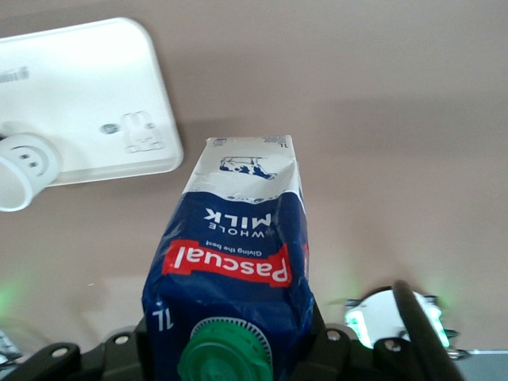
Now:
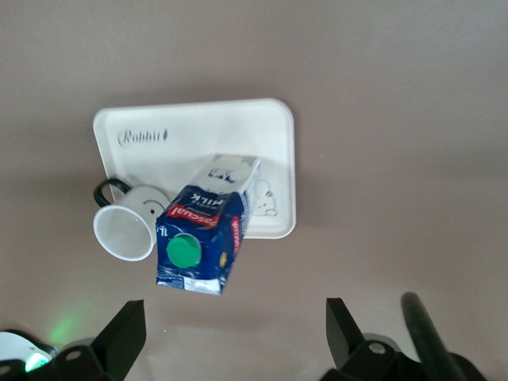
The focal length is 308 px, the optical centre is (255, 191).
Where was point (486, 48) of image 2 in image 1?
out of view
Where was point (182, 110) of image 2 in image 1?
[32, 41]
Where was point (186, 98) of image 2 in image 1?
[32, 25]
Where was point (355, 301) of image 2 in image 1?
hidden
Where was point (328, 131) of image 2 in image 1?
[190, 48]
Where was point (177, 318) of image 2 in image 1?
[99, 270]
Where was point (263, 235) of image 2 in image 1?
[155, 171]
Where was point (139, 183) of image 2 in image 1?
[13, 132]
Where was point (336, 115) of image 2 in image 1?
[194, 29]
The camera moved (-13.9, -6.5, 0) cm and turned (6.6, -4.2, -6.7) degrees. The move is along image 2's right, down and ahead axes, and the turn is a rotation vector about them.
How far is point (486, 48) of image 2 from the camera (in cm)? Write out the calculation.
In image 1: out of view, so can't triangulate
Depth ≈ 36.2 cm
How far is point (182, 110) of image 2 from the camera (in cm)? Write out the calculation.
In image 1: (32, 41)
Lens distortion: small
With the camera's turn undone = (32, 41) rotated by (-6.6, 4.2, 6.7) degrees = (89, 67)
Shift in x = 89 - 182 = -93 px
Pixels from centre = 89 - 255 = -166 px
Depth = (focal length * move right - pixels from centre * move ahead) / shift = (308 * (-13.9) - (-166) * 0) / (-93) = (-4281.2 - 0) / (-93) = -4281.2 / (-93) = 46.0 cm
